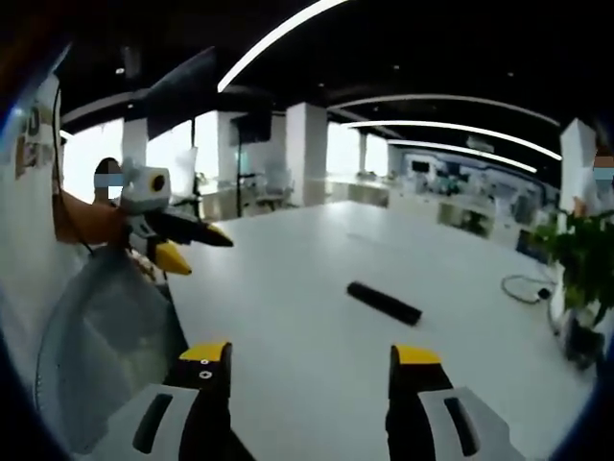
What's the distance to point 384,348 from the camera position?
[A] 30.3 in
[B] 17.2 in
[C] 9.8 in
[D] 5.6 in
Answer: C
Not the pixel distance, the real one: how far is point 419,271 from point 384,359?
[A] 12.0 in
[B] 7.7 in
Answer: A
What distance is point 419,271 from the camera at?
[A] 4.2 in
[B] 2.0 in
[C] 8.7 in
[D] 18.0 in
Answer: D
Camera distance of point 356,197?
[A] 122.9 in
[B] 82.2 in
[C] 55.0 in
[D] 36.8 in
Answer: A
